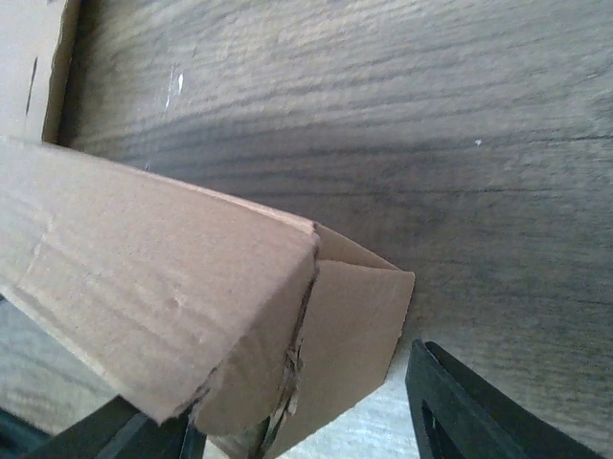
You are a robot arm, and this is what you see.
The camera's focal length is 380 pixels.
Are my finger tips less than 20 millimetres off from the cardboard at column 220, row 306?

nope

